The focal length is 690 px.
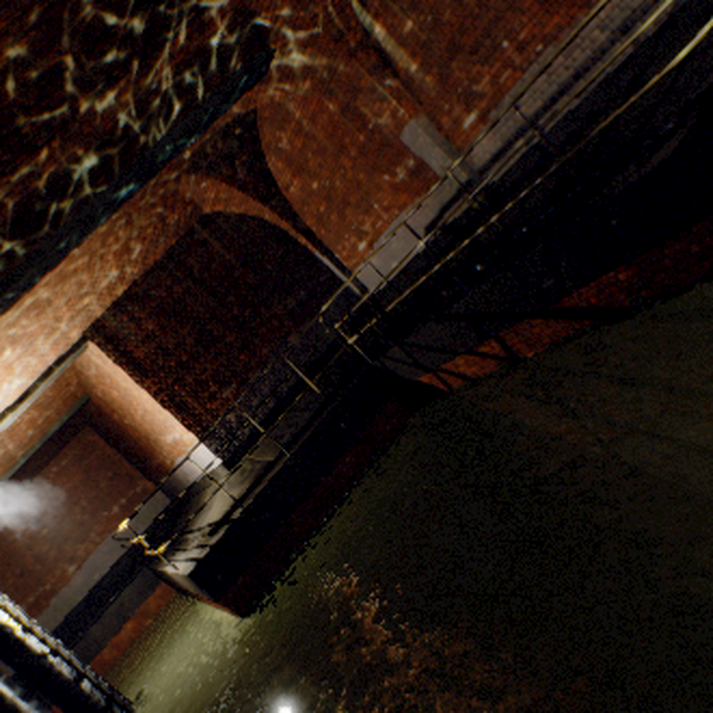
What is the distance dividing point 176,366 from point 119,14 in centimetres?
750

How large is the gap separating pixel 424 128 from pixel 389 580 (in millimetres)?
7352

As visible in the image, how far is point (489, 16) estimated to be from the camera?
31.9 ft

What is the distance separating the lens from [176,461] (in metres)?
16.8

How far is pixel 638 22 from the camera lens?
870 centimetres

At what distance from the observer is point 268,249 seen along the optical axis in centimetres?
1533

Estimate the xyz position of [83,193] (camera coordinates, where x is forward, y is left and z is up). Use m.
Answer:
(8.89, 3.50, 1.99)

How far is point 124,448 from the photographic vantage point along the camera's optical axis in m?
20.8

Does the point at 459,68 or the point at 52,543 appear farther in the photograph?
the point at 52,543

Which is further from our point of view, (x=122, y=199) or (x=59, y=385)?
(x=59, y=385)

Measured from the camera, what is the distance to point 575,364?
31.1 feet

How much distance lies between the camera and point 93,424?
21.3 metres

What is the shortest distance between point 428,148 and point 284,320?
4.98 m

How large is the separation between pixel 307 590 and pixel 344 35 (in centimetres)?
852

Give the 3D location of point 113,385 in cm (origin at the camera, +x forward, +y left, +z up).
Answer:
(1504, 548, -71)

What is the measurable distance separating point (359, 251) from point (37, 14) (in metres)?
9.23

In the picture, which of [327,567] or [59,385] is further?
[59,385]

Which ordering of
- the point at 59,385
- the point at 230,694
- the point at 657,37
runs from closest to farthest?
the point at 657,37, the point at 59,385, the point at 230,694

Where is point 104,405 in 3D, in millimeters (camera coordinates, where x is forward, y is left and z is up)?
(17496, 6631, -1329)

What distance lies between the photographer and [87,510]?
21480 mm

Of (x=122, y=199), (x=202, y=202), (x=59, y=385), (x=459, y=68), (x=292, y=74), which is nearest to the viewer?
(x=122, y=199)

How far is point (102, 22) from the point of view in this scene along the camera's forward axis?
7251mm

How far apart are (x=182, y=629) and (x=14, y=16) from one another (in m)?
17.7
